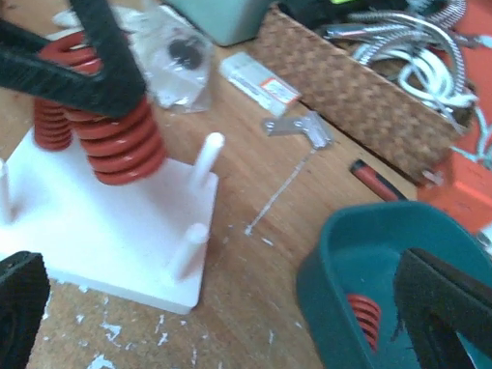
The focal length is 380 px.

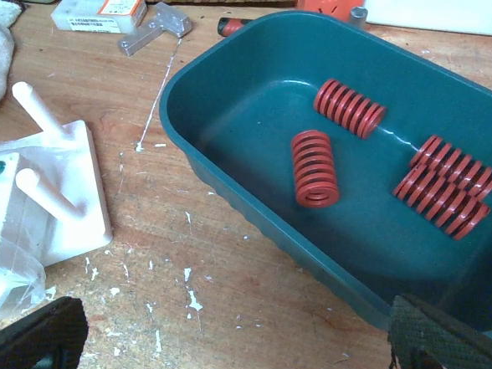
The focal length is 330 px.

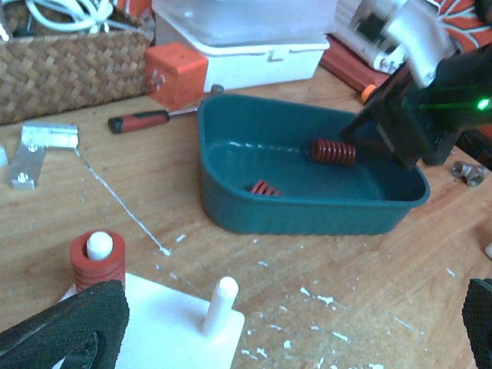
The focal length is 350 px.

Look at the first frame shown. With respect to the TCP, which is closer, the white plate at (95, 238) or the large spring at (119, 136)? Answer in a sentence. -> It's the large spring.
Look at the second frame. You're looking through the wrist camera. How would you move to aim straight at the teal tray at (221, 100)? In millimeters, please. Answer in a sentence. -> Jog 16 mm left and 23 mm up.
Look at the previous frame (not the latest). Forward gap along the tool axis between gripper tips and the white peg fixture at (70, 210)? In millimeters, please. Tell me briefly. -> 122 mm in the pointing direction.
